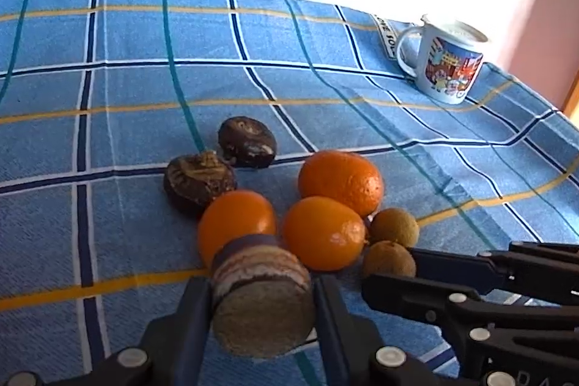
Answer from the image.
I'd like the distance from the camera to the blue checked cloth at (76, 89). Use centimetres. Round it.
27 cm
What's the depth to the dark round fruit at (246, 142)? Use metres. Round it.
0.22 m
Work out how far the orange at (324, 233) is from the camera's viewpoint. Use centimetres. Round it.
16 cm
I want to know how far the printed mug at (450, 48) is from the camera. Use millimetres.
384 mm
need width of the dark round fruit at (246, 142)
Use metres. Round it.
0.04 m
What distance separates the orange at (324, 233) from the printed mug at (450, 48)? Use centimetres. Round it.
35 cm
